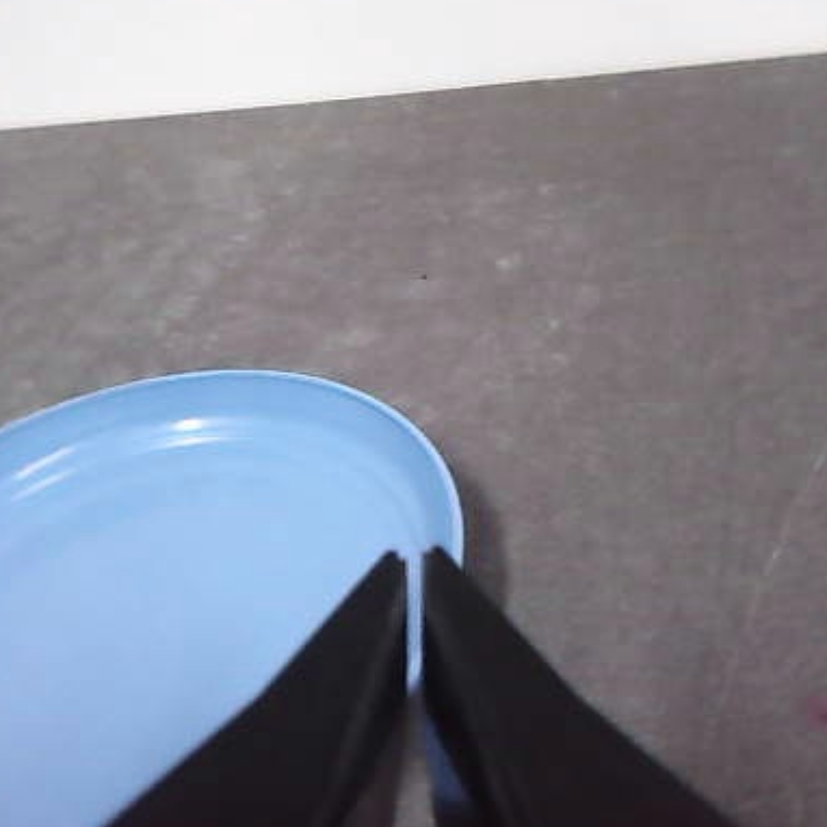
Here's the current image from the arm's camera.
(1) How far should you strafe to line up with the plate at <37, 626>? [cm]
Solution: Left: 11cm
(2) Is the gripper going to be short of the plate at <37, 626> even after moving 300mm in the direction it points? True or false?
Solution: False
